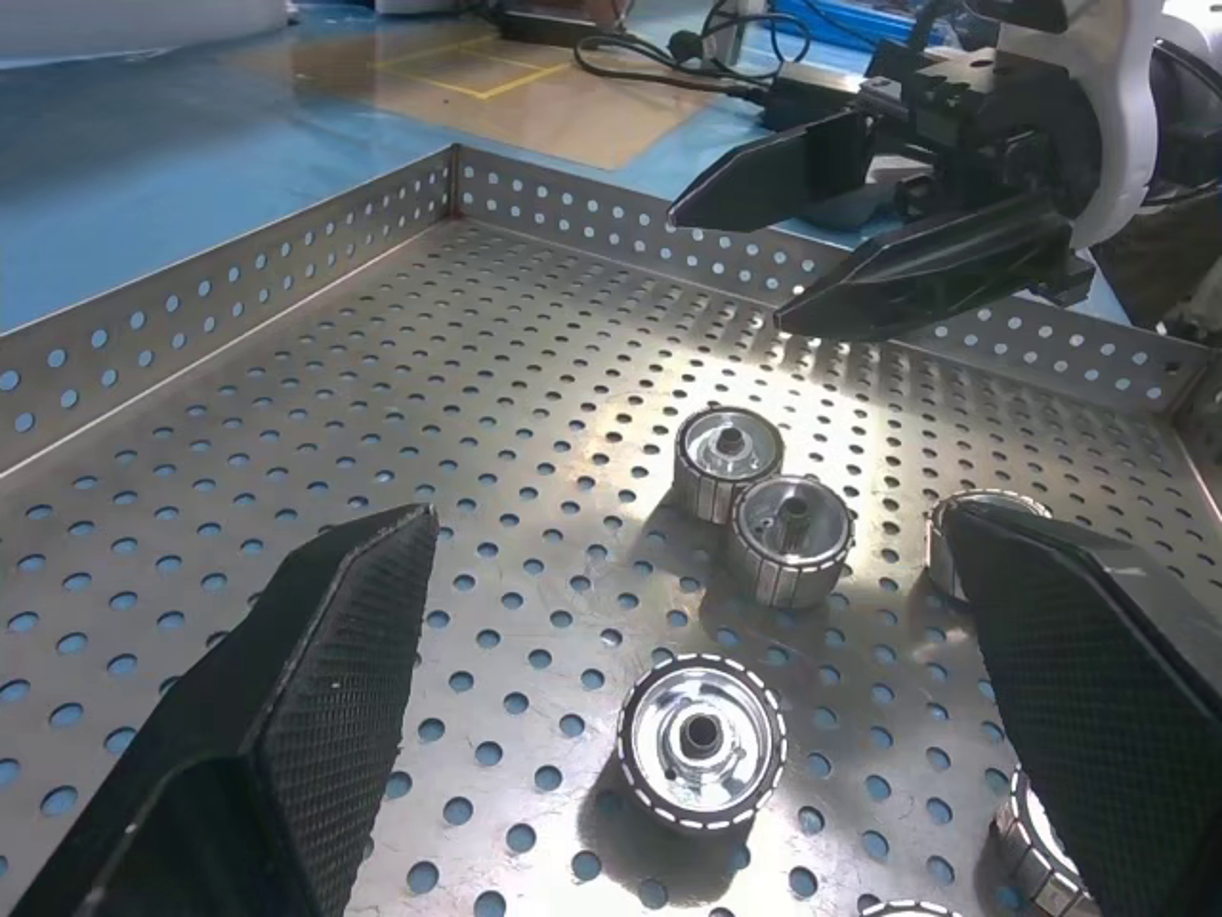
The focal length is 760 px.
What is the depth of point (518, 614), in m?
0.21
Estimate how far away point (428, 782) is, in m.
0.17
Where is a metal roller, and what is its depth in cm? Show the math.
Position in the image: (728, 447)
Edges: (678, 498), (762, 417)
Size in pixels = sqrt((762 - 678)^2 + (498 - 417)^2) = 117 px
Real size ≈ 3.8 cm
Depth = focal length * real size / size in pixels = 760 * 3.8 / 117 = 24.7 cm
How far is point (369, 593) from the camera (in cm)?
7.8
